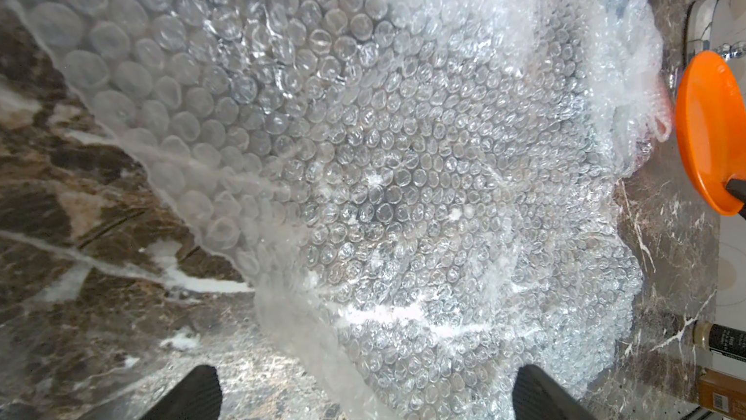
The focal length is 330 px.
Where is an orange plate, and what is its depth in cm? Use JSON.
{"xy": [713, 130], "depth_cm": 35.6}
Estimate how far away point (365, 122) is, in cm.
16.9
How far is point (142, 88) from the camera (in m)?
0.119
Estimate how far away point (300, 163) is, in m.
0.152
